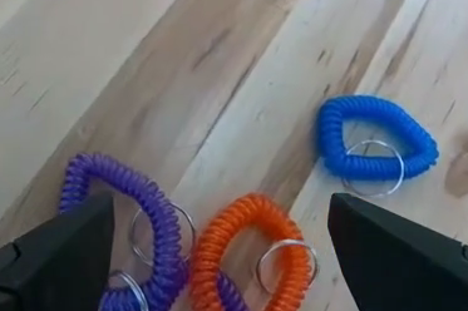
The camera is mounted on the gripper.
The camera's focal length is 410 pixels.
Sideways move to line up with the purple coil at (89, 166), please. 1.7 inches left.
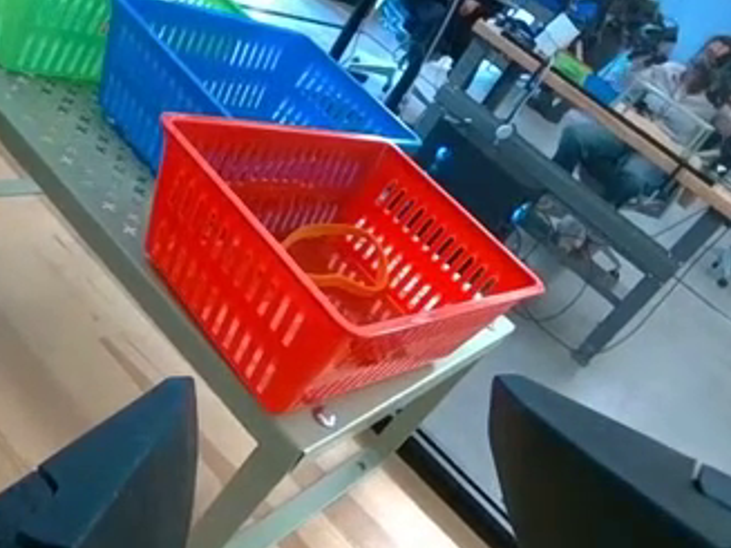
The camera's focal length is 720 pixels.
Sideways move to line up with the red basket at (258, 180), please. 1.0 inches left.
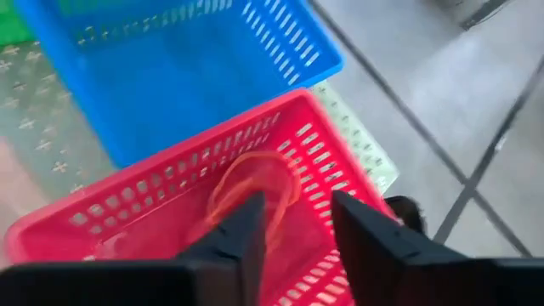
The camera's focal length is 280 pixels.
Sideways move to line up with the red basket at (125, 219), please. 3.7 inches left.
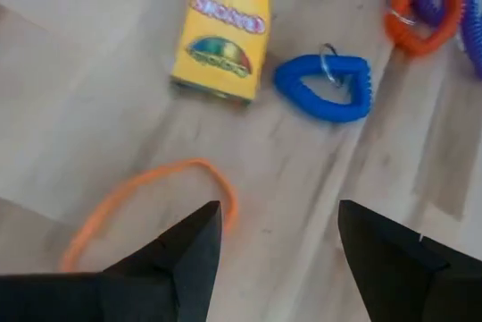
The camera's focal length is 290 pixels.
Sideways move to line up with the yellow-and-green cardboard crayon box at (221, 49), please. 1.1 inches left.
